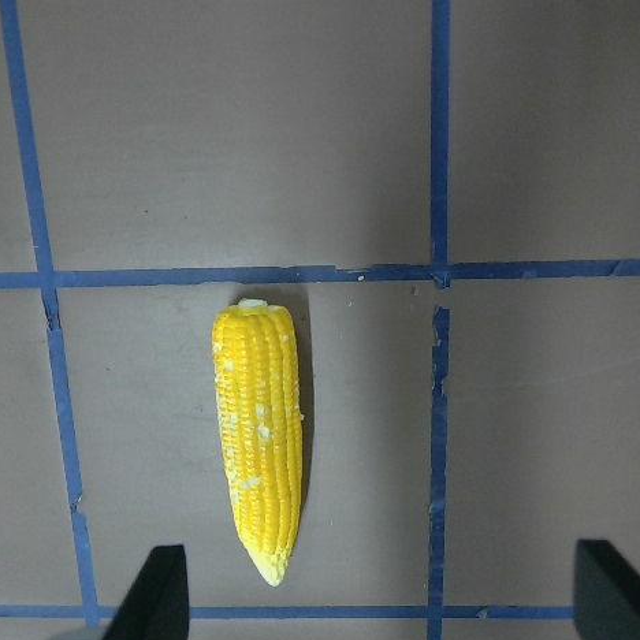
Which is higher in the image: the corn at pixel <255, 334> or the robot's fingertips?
the corn at pixel <255, 334>
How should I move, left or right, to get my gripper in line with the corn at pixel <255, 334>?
left
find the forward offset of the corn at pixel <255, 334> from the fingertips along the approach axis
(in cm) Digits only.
19
